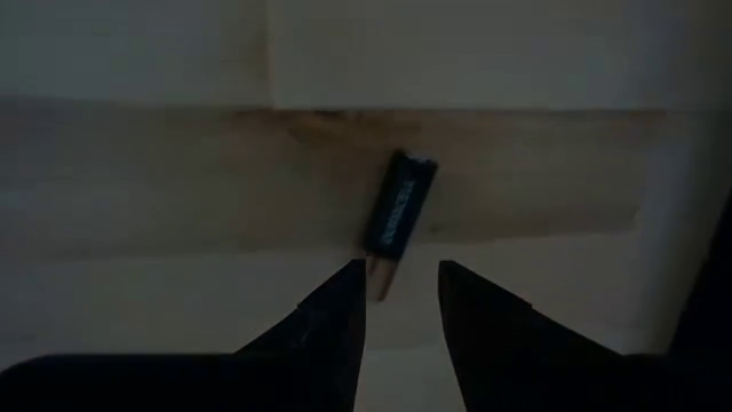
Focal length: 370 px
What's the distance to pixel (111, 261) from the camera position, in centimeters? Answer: 11.9 centimeters.
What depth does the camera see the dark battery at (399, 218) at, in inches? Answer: 4.6 inches.
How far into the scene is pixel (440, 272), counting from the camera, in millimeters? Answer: 99 millimeters.
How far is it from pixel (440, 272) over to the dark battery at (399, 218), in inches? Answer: 1.0 inches.
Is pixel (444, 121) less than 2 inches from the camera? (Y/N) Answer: N.
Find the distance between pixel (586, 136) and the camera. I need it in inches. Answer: 4.6 inches.
